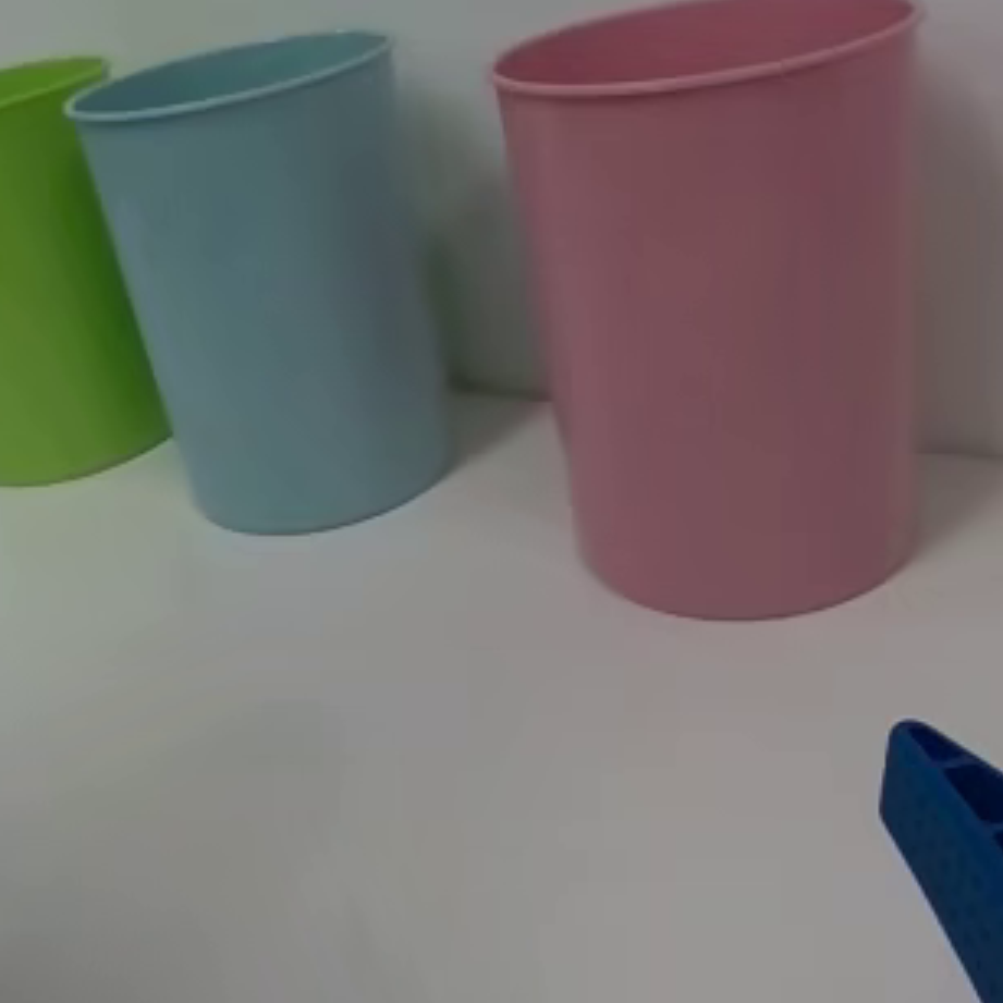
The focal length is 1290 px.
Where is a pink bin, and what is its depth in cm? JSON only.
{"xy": [723, 246], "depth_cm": 45.1}
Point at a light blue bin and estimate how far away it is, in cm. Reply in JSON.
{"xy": [269, 253], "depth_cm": 59.0}
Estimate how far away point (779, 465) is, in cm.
48.8
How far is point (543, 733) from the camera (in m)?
0.478
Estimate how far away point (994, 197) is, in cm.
54.7
